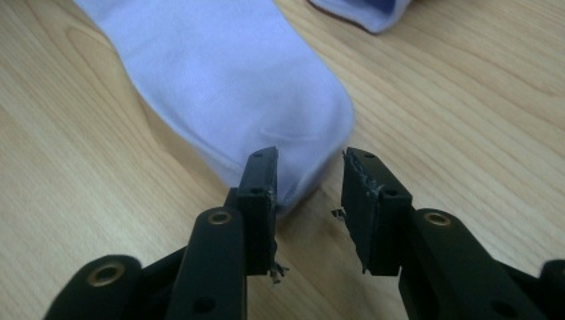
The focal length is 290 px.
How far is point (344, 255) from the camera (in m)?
0.109
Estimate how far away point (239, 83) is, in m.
0.134
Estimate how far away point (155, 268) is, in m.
0.063
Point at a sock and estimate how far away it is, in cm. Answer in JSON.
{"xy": [233, 82], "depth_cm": 13.4}
